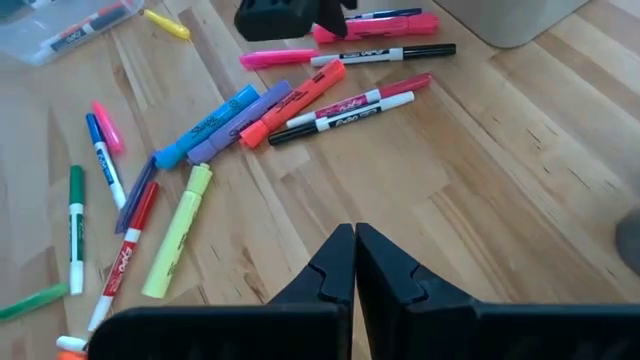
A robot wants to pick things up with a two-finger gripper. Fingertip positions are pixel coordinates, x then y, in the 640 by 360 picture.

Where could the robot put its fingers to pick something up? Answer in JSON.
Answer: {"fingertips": [[168, 223], [202, 232]]}

